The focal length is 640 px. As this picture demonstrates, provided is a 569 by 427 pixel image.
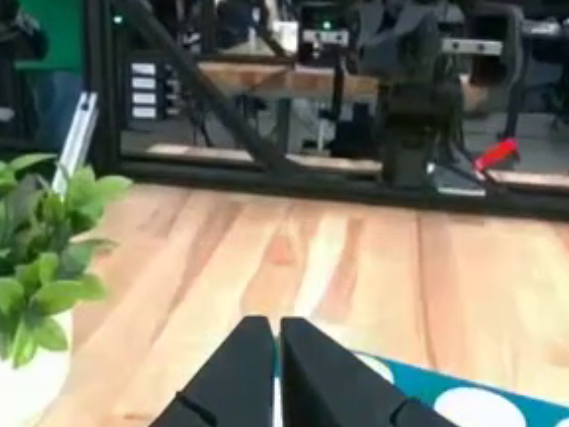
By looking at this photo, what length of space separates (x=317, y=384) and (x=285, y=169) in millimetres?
683

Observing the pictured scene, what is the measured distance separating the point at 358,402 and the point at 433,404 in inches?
9.51

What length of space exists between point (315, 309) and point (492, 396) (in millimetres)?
225

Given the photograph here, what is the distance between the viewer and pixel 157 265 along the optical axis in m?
0.554

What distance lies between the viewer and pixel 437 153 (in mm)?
742

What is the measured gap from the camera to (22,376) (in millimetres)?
332

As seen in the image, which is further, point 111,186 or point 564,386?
point 564,386

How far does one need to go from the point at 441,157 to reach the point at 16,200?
53.8 cm

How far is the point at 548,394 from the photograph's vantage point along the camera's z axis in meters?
0.412

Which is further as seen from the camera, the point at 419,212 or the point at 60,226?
the point at 419,212

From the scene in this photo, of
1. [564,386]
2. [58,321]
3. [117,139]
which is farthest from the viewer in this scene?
[117,139]

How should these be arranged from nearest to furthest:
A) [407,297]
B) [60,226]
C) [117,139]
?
[60,226] < [407,297] < [117,139]

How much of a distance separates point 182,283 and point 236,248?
3.46 inches

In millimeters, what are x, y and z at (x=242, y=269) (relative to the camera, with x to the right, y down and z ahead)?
(-38, 49, 561)

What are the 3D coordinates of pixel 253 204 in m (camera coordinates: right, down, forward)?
(-0.036, -0.010, 0.722)

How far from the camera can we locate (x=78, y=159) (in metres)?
0.702

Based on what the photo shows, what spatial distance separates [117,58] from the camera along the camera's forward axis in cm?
73.3

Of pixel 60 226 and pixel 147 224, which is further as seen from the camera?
pixel 147 224

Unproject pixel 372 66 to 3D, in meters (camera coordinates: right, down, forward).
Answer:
(0.068, -0.116, 0.524)

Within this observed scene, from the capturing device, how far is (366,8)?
54.6cm

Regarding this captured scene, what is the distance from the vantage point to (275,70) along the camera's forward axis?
67.60 inches

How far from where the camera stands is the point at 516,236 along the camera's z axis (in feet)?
2.184

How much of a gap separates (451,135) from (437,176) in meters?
0.049
